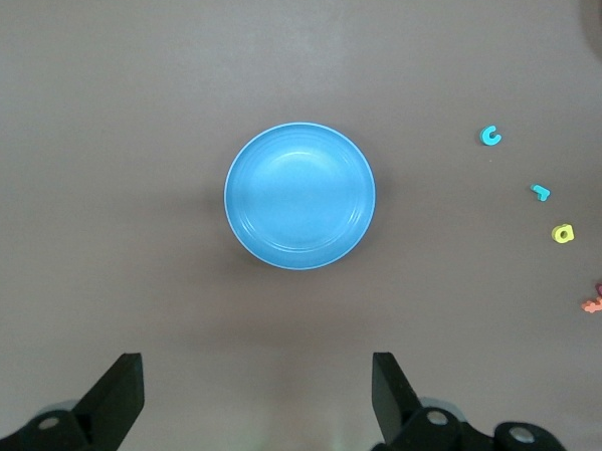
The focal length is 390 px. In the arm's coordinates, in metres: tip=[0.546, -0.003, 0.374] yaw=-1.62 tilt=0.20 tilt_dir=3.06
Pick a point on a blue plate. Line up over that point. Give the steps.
Blue plate: at (298, 187)
Where the gripper would land: (277, 182)
Error right in the image ≈ 0.029 m
Error up in the image ≈ -0.008 m
Image right, in the arm's axes = (cos(yaw), sin(yaw)) = (cos(-1.62), sin(-1.62)) = (-0.049, -0.999)
Image up, in the arm's axes = (-sin(yaw), cos(yaw)) = (0.999, -0.049)
Move = error right * image right + error up * image up = 0.029 * (-0.049, -0.999) + (-0.008) * (0.999, -0.049) = (-0.009, -0.029) m
New position = tip + move = (0.546, -0.003) + (-0.009, -0.029) = (0.537, -0.032) m
Distance to move = sqrt((-0.009)^2 + (-0.029)^2) = 0.030 m
Already lined up (within 0.02 m)? 0.030 >= 0.02, so no
